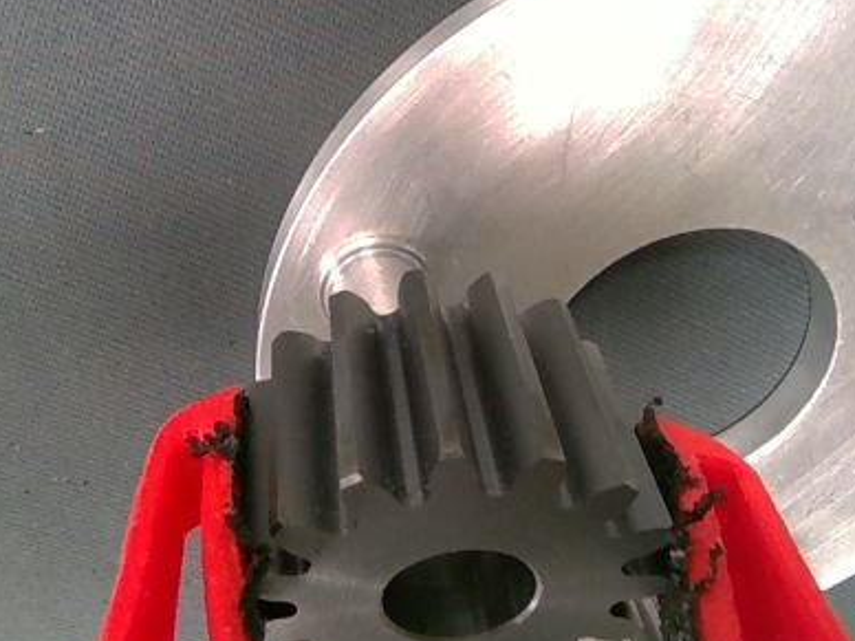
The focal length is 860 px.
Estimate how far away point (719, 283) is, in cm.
14.3
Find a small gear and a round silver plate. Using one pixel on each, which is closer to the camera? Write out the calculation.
Small gear: at (455, 496), depth ≈ 7.4 cm
Round silver plate: at (659, 84), depth ≈ 11.8 cm
Depths: 7.4 < 11.8
Closer: small gear
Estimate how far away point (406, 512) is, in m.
0.075
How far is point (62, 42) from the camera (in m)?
0.118
